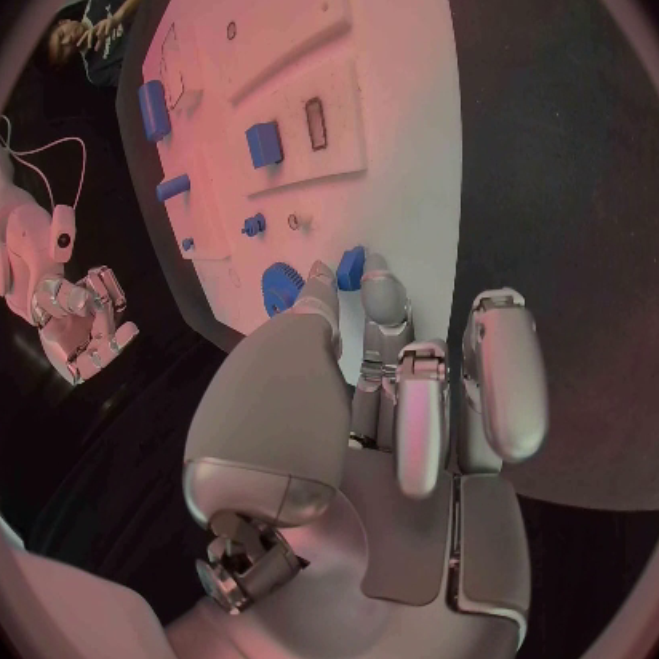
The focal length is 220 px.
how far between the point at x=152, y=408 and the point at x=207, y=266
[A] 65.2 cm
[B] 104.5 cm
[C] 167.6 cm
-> A
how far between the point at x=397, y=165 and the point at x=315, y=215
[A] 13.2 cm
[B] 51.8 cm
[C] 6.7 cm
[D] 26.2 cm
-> C
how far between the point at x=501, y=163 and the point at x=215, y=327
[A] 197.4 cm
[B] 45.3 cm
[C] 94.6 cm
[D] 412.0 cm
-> B
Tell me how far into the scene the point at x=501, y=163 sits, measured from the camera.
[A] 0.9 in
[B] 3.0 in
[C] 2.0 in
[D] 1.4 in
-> B
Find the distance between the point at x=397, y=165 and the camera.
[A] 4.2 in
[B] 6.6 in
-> A
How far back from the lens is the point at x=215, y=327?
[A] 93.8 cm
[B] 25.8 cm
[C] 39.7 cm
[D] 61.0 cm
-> C
